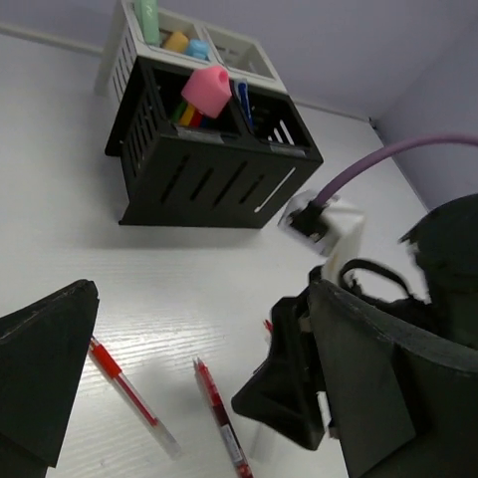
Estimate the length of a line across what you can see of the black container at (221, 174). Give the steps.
True size ≈ 21.7 cm
Edge pixels: (111, 135), (301, 185)
Size in pixels = √((301 − 111)² + (185 − 135)²) = 196 px
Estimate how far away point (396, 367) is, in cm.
7.8
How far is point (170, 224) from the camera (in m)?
0.431
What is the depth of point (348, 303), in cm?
11.3
